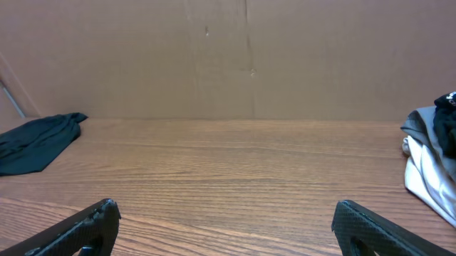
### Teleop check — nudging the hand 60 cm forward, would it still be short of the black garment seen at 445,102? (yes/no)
No

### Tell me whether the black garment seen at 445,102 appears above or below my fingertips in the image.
In the image, the black garment seen at 445,102 is above the fingertips.

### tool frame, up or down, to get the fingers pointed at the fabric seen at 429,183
For pointing at the fabric seen at 429,183, the required vertical shift in the gripper frame is down.

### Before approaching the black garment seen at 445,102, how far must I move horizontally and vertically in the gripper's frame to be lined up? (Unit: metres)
Move 0.326 m to the right and 0.038 m down.

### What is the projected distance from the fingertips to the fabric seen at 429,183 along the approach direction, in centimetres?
That'd be 18.6 cm.

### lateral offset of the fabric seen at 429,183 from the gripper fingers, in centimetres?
28.2 cm to the right, roughly.

